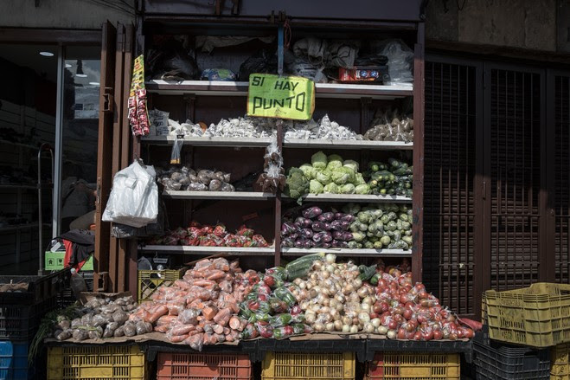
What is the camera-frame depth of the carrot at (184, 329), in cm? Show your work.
Edges: (170, 331), (195, 328)
Actual size parallel to the image plane ≈ 23.6 cm
Apparent size = sqrt((195 - 170)^2 + (331 - 328)^2) = 25 px
Focal length ≈ 450 px
Distance from the camera = focal length * actual size / apparent size = 450 * 23.6 / 25 = 424.8 cm
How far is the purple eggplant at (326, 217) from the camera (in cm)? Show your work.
Edges: (317, 217), (334, 216)
Actual size parallel to the image plane ≈ 21.0 cm
Apparent size = sqrt((334 - 317)^2 + (217 - 216)^2) = 17 px
Distance from the camera = focal length * actual size / apparent size = 450 * 21.0 / 17 = 555.9 cm
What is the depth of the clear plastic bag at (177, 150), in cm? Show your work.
Edges: (177, 136), (174, 164)
Actual size parallel to the image plane ≈ 34.0 cm
Apparent size = sqrt((177 - 174)^2 + (164 - 136)^2) = 28 px
Distance from the camera = focal length * actual size / apparent size = 450 * 34.0 / 28 = 546.4 cm
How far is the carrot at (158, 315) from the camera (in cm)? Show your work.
Edges: (148, 321), (167, 307)
Actual size parallel to the image plane ≈ 23.2 cm
Apparent size = sqrt((167 - 148)^2 + (321 - 307)^2) = 24 px
Distance from the camera = focal length * actual size / apparent size = 450 * 23.2 / 24 = 435.0 cm
